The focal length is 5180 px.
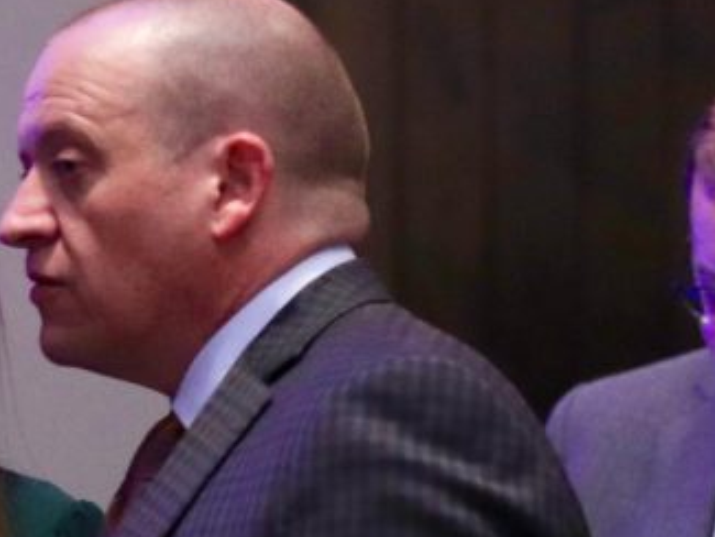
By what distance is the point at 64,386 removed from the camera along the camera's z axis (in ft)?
22.8

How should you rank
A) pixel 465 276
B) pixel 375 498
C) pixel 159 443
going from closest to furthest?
1. pixel 375 498
2. pixel 159 443
3. pixel 465 276

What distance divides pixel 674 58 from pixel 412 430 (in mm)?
4702

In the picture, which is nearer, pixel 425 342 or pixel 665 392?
pixel 425 342

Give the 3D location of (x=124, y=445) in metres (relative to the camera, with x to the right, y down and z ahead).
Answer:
(-0.32, 0.24, 7.00)

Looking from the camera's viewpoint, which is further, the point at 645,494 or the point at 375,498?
the point at 645,494

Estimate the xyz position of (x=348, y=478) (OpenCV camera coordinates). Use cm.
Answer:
(-1, 13, 313)

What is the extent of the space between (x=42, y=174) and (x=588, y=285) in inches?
161

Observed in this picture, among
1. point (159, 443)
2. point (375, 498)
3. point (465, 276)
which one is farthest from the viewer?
point (465, 276)

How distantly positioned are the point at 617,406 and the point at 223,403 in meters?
2.22

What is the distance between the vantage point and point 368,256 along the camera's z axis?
744 cm

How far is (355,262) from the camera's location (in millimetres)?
3600

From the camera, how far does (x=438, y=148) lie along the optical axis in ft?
24.9

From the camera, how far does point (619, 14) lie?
305 inches

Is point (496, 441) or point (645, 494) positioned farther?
point (645, 494)

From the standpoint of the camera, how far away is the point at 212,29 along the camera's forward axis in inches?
141

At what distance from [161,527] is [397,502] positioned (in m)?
0.33

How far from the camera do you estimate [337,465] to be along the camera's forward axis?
3143 mm

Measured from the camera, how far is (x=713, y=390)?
550 cm

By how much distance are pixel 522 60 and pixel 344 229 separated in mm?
4084

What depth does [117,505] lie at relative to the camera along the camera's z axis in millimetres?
5030

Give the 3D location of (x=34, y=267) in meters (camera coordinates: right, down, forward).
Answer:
(-0.23, 0.00, 3.61)

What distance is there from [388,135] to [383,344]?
13.9 feet
